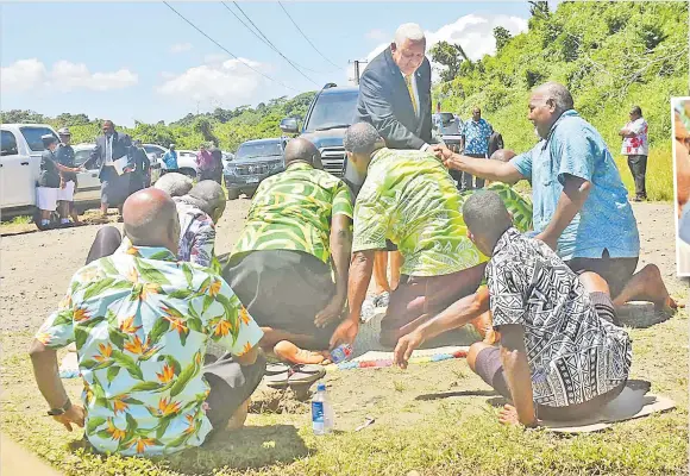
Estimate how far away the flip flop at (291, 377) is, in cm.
462.5
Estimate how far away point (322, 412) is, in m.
3.830
